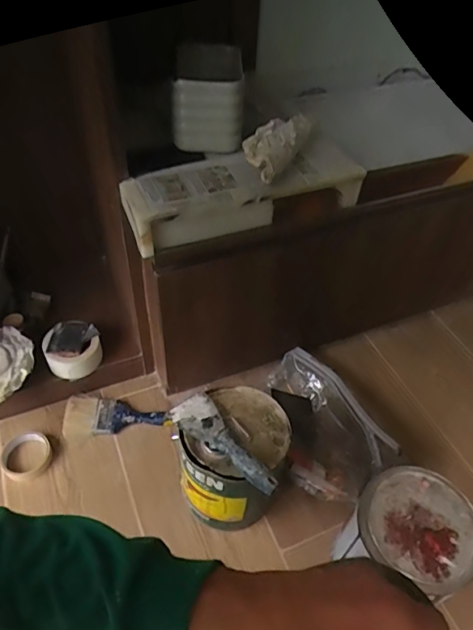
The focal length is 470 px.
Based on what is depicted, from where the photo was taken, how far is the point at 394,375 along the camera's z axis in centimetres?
106.5

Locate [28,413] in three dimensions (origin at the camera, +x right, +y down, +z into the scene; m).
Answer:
(-0.422, 0.200, 0.960)

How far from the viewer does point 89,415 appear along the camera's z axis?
0.927 meters

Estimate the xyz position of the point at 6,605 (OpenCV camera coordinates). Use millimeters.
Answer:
(-123, 155, 252)

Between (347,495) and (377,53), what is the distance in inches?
37.46

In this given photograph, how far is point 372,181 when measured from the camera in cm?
77.8

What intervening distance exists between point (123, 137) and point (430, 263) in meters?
0.676

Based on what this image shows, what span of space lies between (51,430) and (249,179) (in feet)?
2.019

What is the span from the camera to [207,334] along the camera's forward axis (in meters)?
0.920

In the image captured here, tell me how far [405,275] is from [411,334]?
17.8cm

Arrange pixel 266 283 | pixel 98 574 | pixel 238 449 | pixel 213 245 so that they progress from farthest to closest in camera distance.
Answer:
pixel 266 283 → pixel 213 245 → pixel 238 449 → pixel 98 574

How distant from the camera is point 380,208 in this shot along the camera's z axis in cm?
82.8

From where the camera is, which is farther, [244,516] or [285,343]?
[285,343]

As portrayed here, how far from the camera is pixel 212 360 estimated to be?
0.980m

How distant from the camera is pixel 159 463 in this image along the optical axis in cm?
90.1

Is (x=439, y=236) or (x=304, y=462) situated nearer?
(x=304, y=462)

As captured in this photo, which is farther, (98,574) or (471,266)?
(471,266)

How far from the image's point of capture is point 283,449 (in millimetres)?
700

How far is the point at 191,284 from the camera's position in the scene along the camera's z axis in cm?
78.7

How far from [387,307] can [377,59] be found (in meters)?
0.570

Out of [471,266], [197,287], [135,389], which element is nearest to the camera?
[197,287]

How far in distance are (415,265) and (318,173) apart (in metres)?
0.382

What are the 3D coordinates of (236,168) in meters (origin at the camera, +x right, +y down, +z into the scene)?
(-0.001, -0.229, 0.739)
